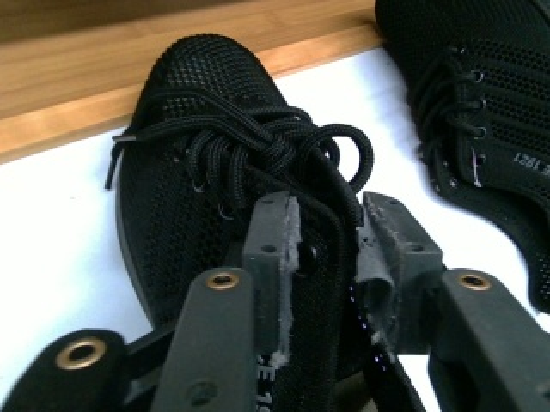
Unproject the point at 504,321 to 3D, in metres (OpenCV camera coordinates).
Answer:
(0.038, 0.019, 0.059)

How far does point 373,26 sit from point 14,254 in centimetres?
31.3

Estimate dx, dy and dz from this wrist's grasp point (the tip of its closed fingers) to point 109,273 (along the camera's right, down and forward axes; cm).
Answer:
(-9.7, 2.6, 7.5)

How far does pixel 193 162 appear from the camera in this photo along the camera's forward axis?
0.14 metres

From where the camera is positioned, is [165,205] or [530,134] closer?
[165,205]

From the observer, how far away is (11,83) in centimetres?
22.3

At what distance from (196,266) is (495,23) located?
0.771ft

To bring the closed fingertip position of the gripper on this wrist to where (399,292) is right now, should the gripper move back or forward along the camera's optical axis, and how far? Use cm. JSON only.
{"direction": "back", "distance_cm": 3.6}

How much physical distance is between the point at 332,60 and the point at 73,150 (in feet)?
0.66

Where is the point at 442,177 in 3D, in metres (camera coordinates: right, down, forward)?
(0.115, -0.020, 0.250)

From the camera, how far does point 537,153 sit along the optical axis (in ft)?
0.74

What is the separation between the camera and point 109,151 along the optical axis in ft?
0.72

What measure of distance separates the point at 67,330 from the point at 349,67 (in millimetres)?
264

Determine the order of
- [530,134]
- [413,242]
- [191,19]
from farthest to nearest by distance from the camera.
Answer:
[191,19] → [530,134] → [413,242]

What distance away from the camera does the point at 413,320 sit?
0.08 meters

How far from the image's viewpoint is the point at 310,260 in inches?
4.06

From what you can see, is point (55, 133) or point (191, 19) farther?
point (191, 19)

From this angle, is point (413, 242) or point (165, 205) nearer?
point (413, 242)

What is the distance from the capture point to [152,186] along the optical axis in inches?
6.33

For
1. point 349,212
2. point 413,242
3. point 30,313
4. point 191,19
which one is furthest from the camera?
point 191,19

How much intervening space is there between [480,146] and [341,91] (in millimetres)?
109

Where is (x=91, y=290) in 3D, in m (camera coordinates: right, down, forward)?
(-0.087, 0.041, 0.183)

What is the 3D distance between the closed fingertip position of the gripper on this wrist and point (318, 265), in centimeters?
1.4

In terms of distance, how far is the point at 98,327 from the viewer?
17.5 cm

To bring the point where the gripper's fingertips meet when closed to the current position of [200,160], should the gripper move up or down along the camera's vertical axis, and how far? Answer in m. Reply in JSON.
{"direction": "up", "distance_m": 0.024}

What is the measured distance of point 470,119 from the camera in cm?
23.3

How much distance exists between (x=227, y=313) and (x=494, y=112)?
234mm
